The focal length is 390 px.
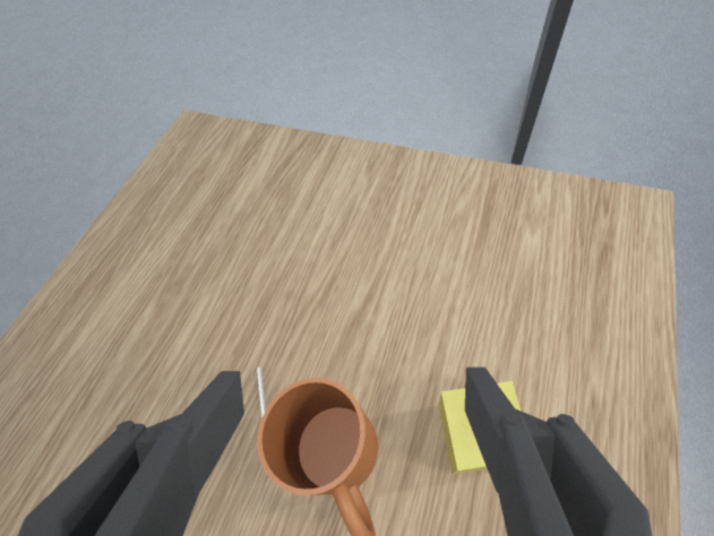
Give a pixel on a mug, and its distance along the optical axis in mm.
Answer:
(321,448), 319 mm

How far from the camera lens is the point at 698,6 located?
1706 millimetres

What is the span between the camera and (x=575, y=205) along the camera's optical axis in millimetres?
406

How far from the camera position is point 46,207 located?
62.83 inches

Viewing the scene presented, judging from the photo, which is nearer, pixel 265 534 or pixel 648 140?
pixel 265 534

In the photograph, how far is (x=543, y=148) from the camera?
1413 millimetres

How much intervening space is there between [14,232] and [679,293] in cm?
226.8

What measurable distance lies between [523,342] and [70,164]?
197.2 cm

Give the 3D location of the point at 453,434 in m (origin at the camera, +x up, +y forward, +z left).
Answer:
(-0.115, 0.267, -0.067)

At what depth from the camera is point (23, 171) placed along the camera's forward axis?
1.724m

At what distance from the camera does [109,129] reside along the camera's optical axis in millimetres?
1793

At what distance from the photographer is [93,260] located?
455mm

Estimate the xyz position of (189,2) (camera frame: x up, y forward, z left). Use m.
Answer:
(1.493, 2.281, 0.933)

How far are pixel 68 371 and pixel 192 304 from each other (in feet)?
0.416

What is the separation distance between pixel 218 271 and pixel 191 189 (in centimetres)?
13.2

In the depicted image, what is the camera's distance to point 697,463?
87.9cm

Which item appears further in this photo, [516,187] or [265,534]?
[516,187]
